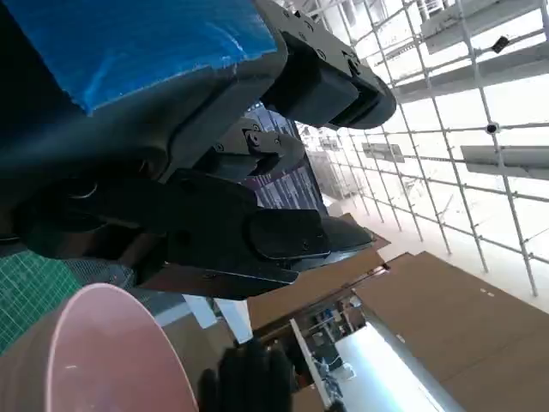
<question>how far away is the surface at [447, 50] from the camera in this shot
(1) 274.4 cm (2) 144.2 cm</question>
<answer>(1) 274.4 cm</answer>
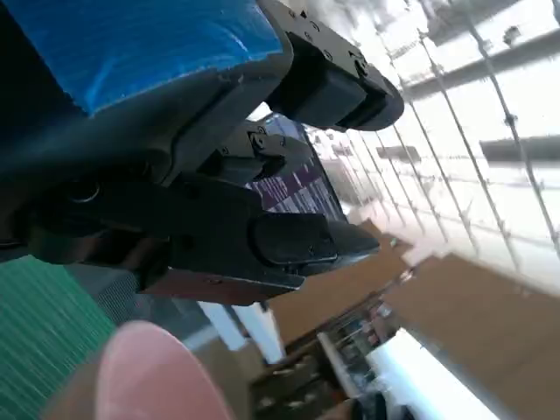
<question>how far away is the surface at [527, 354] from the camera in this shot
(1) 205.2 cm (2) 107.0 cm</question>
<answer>(1) 205.2 cm</answer>
